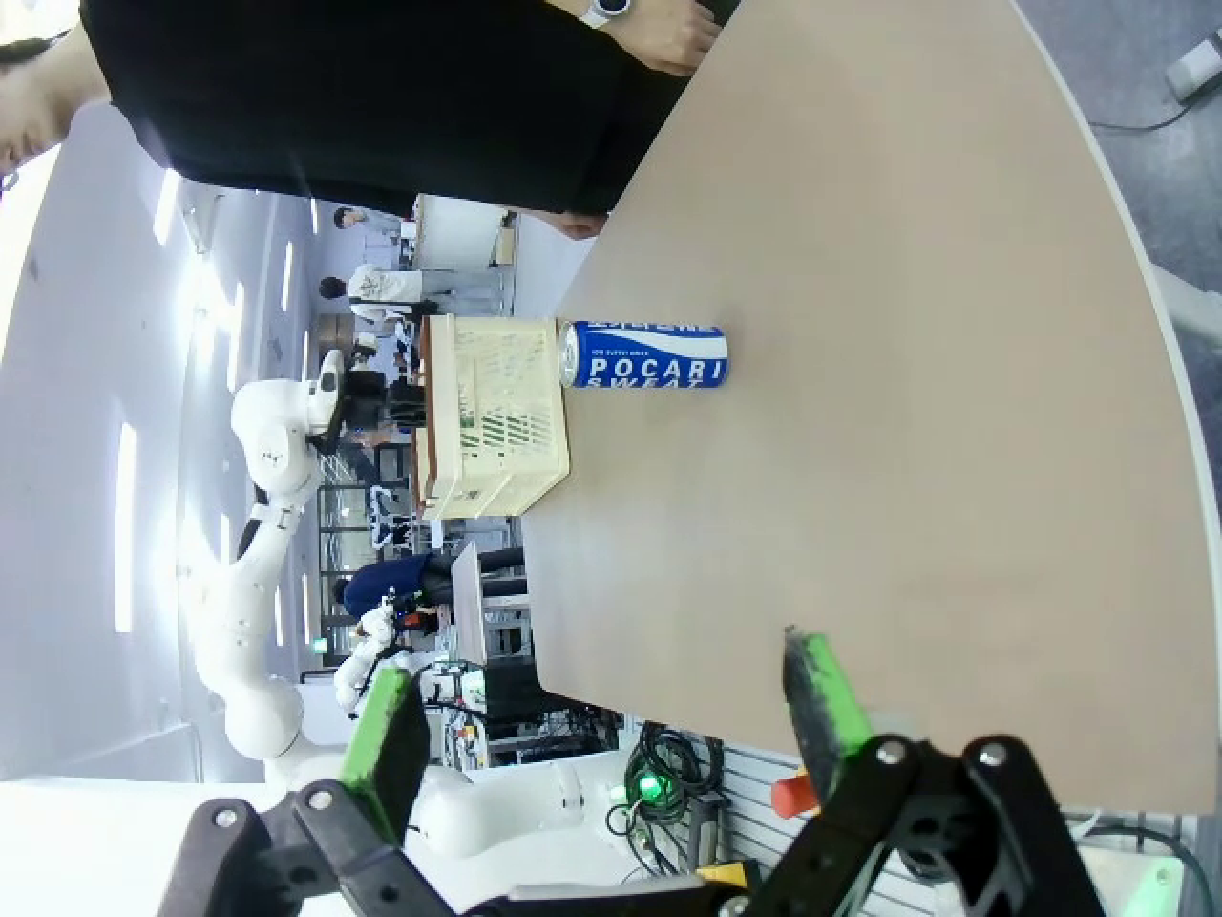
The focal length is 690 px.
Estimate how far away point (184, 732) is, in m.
3.41
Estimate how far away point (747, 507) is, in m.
0.54
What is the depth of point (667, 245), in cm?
68.0
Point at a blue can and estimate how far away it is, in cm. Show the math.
Pixel: (646, 358)
Edges: (645, 325), (645, 388)
Span in the image = 388 - 325 = 63 px
Physical span: about 4.8 cm
Depth = focal length * physical span / span in the image = 690 * 4.8 / 63 = 52.6 cm
